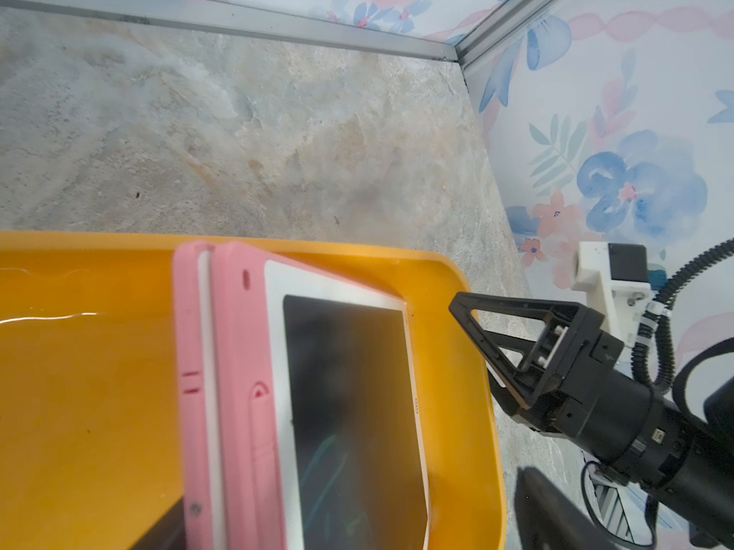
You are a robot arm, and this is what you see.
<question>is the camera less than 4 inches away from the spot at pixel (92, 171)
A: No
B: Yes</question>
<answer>A</answer>
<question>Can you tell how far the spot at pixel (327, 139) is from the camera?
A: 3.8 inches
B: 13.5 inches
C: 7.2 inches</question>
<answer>B</answer>
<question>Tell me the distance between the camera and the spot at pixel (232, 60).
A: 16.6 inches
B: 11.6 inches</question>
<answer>B</answer>
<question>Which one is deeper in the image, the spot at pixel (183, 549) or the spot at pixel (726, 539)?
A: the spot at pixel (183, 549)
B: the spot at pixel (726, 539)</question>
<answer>B</answer>
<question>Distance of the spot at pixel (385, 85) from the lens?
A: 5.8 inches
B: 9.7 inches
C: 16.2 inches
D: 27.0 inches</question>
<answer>C</answer>
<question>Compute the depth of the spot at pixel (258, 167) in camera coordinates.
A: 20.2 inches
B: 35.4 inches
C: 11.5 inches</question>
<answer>C</answer>
